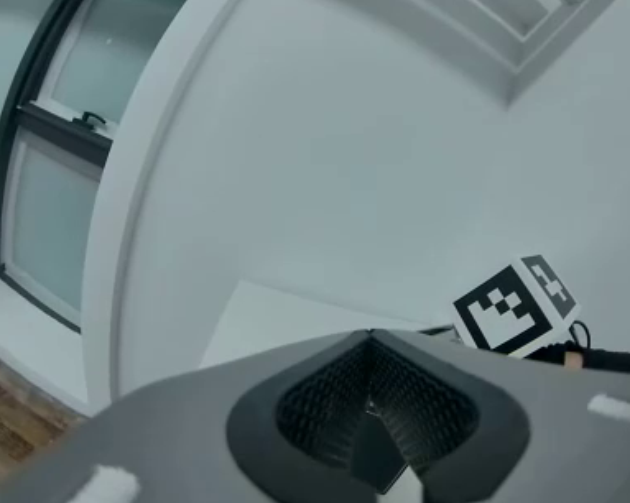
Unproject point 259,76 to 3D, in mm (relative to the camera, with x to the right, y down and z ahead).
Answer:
(-165, -441, 556)

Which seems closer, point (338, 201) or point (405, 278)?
point (338, 201)

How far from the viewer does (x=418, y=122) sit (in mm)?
600

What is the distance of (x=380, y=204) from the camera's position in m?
0.66

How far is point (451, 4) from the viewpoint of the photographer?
491 mm

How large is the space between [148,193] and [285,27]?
56.9cm

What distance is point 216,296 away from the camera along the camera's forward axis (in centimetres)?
69.2

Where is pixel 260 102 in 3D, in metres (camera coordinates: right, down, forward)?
(-0.153, -0.371, 0.574)

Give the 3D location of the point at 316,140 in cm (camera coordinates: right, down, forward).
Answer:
(-0.4, -28.4, 60.5)

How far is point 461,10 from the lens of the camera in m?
0.50

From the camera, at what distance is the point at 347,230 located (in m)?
0.67

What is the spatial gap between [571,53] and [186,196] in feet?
3.91

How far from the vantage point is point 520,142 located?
0.53 meters

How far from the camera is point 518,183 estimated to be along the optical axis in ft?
1.71

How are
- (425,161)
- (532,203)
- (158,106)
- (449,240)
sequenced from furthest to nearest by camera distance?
(449,240) → (425,161) → (158,106) → (532,203)

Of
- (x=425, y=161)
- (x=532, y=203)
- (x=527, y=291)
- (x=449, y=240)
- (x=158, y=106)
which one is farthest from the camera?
(x=449, y=240)

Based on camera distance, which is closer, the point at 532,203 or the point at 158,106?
the point at 532,203

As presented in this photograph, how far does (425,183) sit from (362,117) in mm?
262

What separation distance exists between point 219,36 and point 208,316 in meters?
0.76

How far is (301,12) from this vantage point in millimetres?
507

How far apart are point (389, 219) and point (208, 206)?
48.5 cm

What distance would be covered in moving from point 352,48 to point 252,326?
2.385ft
